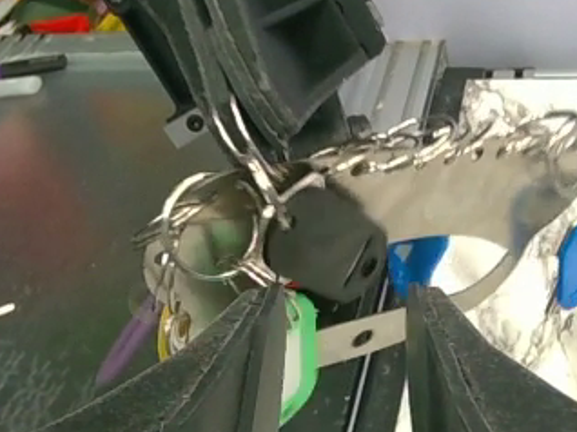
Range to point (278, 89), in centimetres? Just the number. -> 15
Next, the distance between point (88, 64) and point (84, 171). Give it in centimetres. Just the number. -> 21
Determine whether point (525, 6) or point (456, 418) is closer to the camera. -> point (456, 418)
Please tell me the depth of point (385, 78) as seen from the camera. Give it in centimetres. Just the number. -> 71
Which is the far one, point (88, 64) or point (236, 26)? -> point (88, 64)
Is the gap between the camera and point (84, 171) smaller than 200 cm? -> yes
